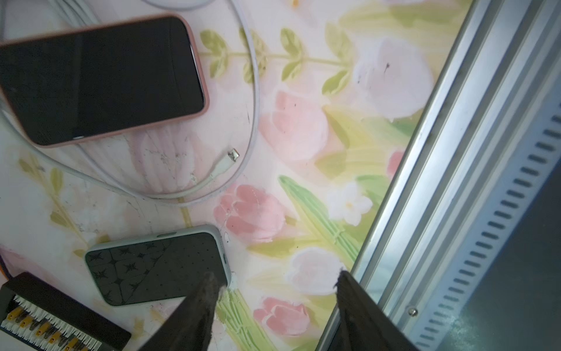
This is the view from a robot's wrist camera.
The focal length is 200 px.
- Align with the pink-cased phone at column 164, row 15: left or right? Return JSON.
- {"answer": "left"}
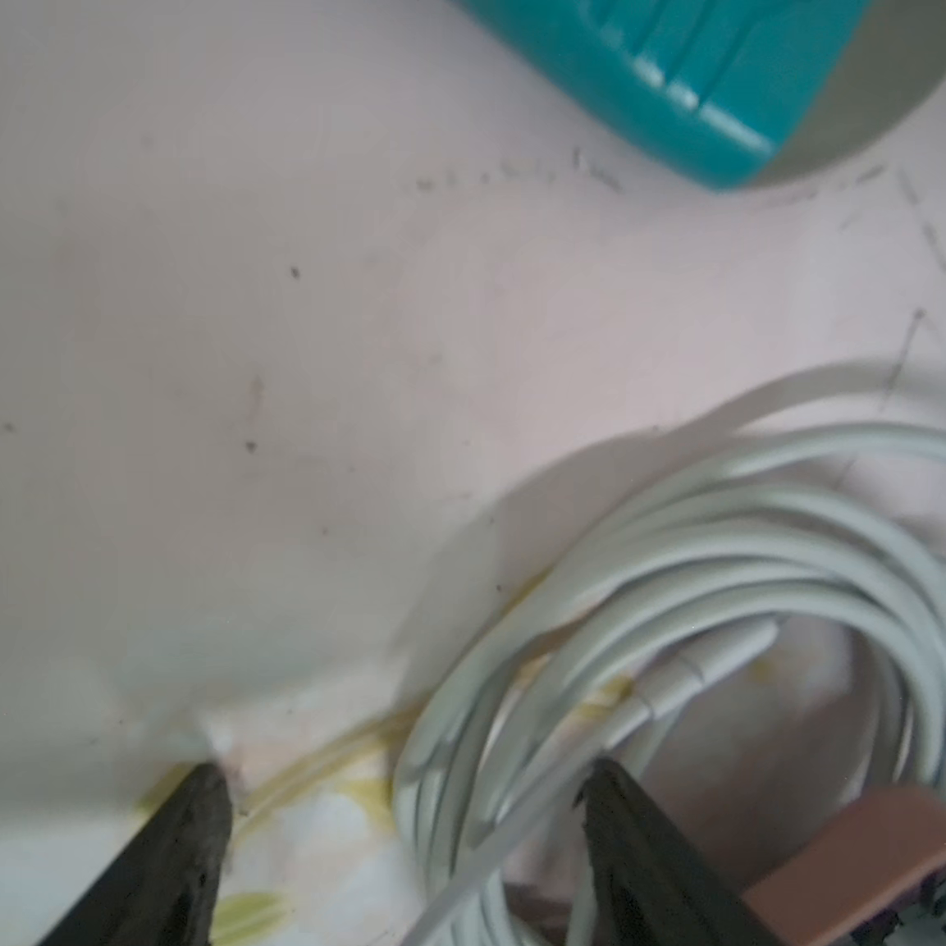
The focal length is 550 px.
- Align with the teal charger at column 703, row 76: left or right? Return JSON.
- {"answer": "right"}
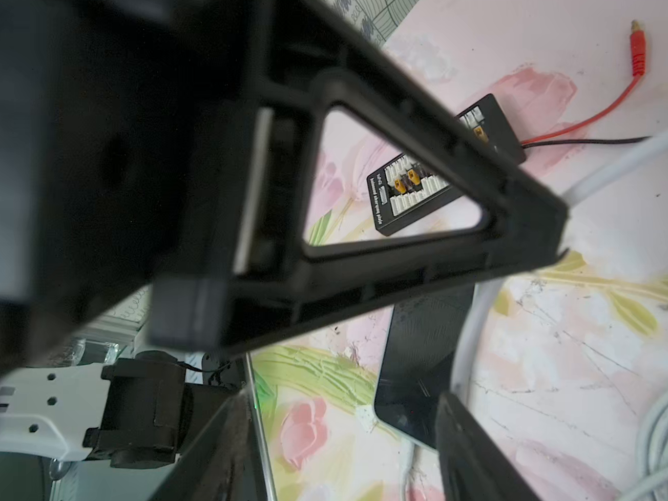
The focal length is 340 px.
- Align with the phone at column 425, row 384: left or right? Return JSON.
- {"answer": "right"}
